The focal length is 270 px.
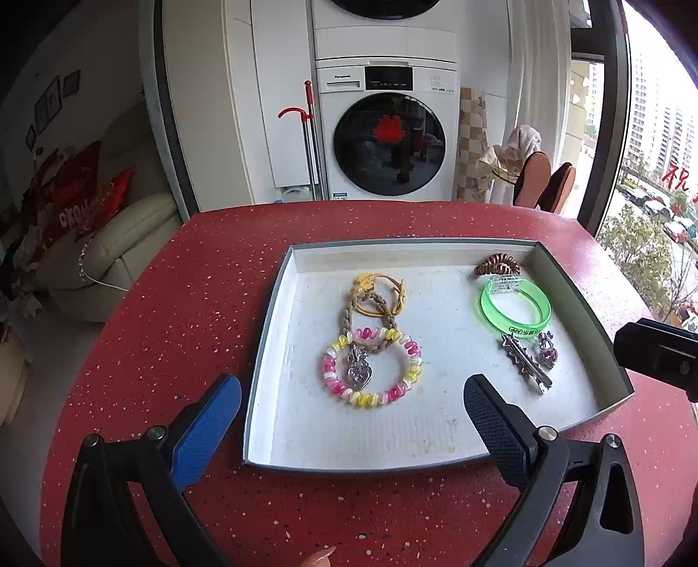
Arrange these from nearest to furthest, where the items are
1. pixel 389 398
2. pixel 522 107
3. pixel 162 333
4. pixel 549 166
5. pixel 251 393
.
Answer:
pixel 251 393 < pixel 389 398 < pixel 162 333 < pixel 549 166 < pixel 522 107

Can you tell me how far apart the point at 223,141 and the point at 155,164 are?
51.1 centimetres

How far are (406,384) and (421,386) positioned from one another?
0.014 m

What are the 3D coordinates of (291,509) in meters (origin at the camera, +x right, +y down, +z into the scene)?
(-0.038, 0.132, 0.127)

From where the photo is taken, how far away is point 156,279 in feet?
1.020

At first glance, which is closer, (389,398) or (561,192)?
(389,398)

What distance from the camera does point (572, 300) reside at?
0.206 meters

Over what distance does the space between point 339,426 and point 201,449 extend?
0.112m

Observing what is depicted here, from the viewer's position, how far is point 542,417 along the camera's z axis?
0.495 ft

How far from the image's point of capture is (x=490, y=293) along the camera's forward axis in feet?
0.805

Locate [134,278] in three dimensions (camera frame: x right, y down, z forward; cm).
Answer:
(-80.5, -7.4, 75.6)

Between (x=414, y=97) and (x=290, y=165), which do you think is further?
(x=290, y=165)

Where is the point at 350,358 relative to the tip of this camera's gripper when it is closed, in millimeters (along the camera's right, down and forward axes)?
(-1, 11, 70)

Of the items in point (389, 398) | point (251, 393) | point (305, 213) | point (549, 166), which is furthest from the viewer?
point (549, 166)

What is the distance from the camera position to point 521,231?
34.0 cm

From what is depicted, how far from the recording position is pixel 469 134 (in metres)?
1.005

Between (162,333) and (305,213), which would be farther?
(305,213)

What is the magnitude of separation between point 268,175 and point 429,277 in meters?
1.114

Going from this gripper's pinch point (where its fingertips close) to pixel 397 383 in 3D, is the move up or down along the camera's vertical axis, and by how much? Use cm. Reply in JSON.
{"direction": "down", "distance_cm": 2.7}

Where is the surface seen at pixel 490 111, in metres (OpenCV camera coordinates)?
(0.658, -0.890, 0.923)

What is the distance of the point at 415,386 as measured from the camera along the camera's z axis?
0.185 metres

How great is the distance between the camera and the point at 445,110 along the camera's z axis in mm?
894

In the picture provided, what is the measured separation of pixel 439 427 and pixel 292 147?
48.93 inches

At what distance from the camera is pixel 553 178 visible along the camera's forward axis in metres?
0.672

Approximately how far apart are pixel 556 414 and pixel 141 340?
1.325 ft

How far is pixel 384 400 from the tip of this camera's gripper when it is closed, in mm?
60

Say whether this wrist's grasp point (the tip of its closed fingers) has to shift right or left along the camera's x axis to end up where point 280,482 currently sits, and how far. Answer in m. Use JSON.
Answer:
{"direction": "left", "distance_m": 0.046}
